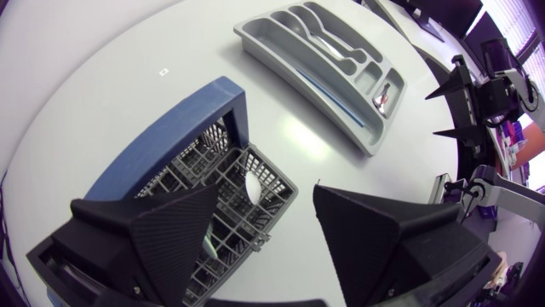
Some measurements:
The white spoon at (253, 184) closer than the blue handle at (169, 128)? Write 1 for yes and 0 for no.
0
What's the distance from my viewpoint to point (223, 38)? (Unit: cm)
39 centimetres
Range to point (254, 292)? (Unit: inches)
9 inches
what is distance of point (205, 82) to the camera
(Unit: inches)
13 inches
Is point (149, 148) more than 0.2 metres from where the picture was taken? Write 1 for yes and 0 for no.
0
